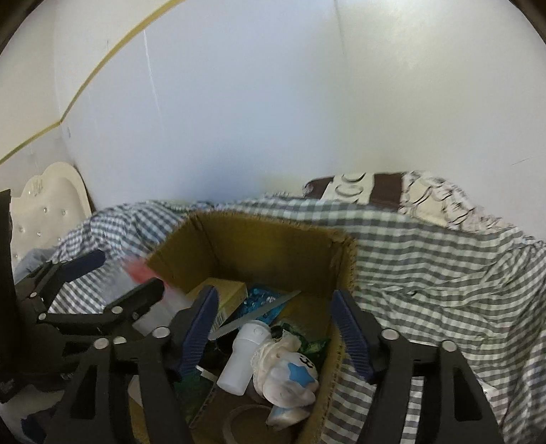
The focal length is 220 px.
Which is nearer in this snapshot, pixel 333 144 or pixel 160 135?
pixel 333 144

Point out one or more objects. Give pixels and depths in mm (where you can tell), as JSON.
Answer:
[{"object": "brown patterned pillow", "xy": [383, 189], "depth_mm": 232}, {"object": "blue packet", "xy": [258, 300], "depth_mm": 313}, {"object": "tape roll", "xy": [255, 432]}, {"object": "box", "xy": [262, 243], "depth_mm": 283}, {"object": "blue star", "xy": [301, 374]}, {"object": "grey-and-white checked cloth", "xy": [436, 271], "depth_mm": 234}]

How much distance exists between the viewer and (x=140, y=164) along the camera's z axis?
20.24 inches

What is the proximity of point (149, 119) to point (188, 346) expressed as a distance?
20.24 inches

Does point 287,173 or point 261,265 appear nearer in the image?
point 261,265

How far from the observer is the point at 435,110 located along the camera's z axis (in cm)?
20.6

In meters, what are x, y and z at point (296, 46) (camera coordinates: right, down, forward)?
(0.032, -0.249, 0.236)

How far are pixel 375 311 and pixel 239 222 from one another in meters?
0.238

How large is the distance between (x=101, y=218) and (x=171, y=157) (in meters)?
0.233

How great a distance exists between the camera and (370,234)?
234 mm

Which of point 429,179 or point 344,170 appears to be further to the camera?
point 344,170

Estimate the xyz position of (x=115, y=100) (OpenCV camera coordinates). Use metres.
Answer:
(-0.429, -0.338, 0.415)

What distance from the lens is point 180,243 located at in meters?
0.281

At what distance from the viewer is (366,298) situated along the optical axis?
0.300m

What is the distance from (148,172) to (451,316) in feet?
2.395

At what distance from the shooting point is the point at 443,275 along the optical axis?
0.760 ft

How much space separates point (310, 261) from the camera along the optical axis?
0.270 meters

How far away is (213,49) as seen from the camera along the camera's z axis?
274 mm
